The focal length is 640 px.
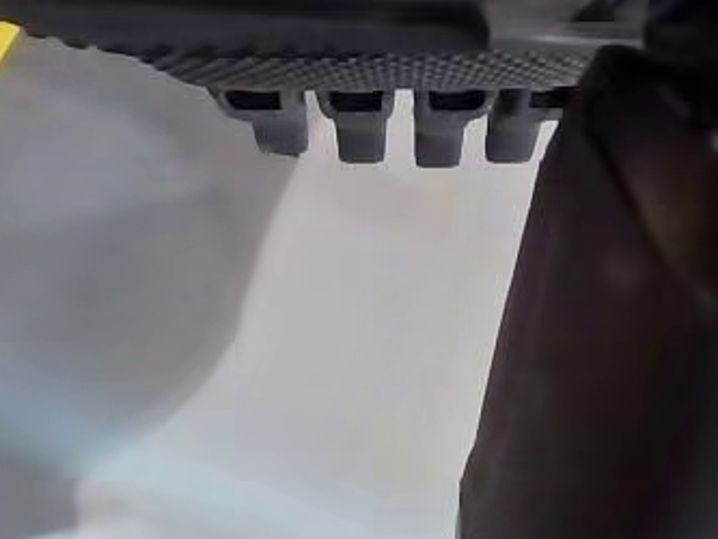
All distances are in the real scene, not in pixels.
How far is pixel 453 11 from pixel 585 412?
0.126ft

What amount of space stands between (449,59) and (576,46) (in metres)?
0.015

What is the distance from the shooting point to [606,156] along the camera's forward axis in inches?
2.27

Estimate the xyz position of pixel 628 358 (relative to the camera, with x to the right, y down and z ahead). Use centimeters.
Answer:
(2.3, 0.8, 5.5)

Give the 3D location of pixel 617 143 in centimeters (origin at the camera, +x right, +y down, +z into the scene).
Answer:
(2.4, -1.1, 5.7)

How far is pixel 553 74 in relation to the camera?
76 millimetres

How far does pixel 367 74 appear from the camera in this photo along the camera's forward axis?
0.078 meters

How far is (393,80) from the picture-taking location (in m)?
0.081

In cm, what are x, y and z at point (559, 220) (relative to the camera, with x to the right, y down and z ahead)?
(2.0, -0.5, 6.3)

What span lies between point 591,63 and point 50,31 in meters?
0.053

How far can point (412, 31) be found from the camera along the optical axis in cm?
5.8

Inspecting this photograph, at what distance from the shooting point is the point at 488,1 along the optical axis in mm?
52

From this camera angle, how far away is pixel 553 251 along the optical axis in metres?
0.064

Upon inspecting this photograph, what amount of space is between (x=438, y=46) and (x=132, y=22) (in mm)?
29

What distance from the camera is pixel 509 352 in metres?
0.072

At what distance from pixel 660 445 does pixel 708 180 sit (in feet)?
0.072

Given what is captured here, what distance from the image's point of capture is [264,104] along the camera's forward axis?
107 millimetres
